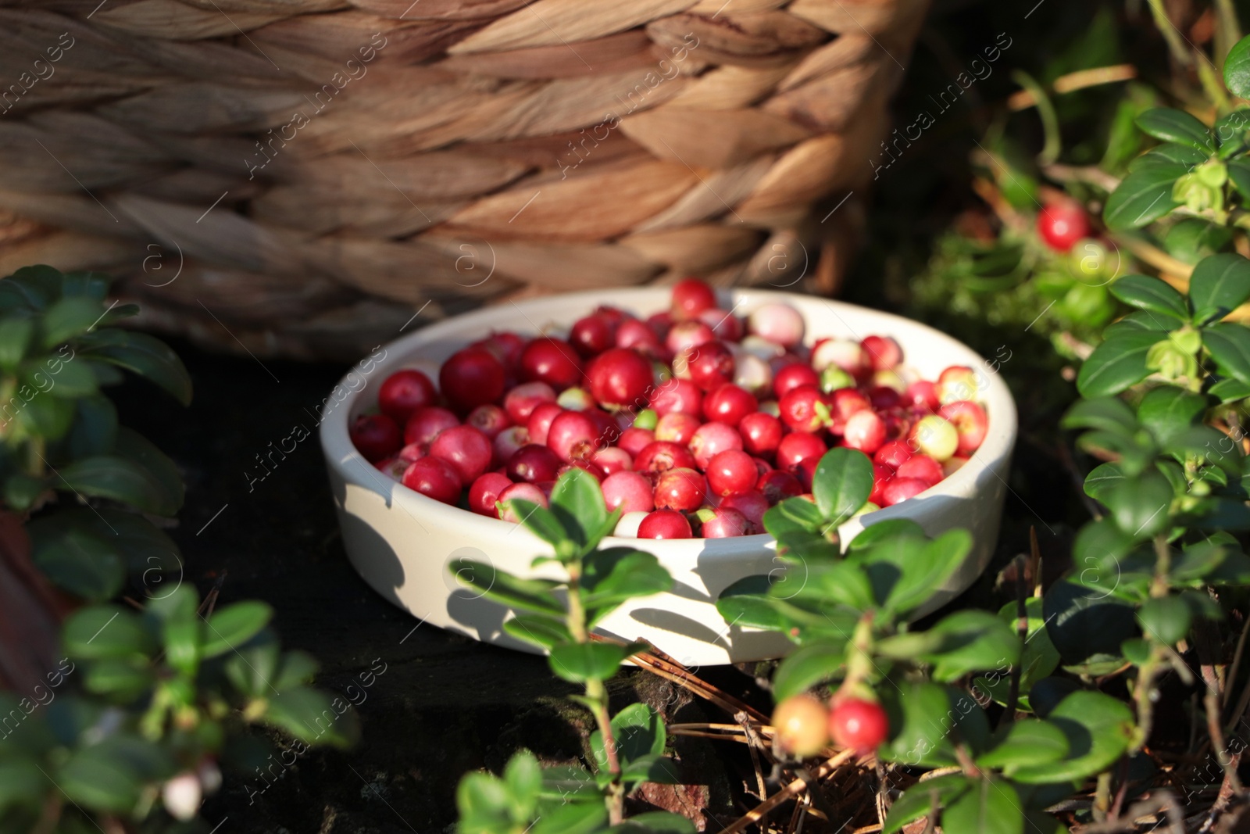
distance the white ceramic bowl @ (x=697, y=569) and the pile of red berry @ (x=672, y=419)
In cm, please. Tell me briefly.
My estimate is 5.7 cm.
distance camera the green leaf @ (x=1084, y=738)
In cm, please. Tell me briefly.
It's about 19.4 cm away.
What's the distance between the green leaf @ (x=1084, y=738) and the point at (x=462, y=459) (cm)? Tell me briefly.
Looks like 11.8 cm.
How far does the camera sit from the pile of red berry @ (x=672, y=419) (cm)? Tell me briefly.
The camera is 27.6 cm from the pile of red berry @ (x=672, y=419).
